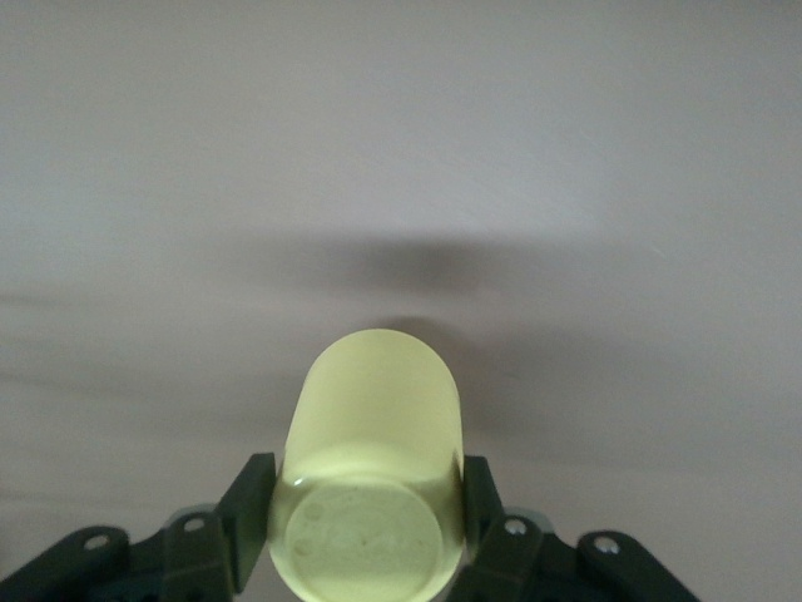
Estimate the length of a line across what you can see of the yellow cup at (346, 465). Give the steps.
True size ≈ 5.1 cm
Edge pixels: (282, 465), (461, 465)
Size in the image = 461 - 282 = 179 px
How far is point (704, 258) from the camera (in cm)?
25.7
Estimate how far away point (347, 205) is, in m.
0.269
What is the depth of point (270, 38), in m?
0.259
